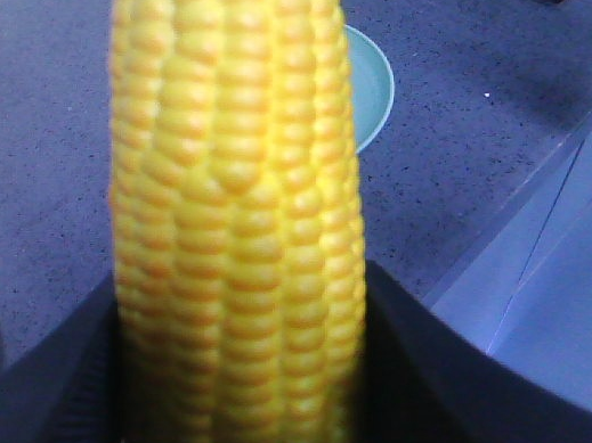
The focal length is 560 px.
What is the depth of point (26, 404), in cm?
7.0
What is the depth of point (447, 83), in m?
0.501
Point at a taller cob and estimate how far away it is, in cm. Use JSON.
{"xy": [235, 202], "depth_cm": 8.6}
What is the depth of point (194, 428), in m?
0.091
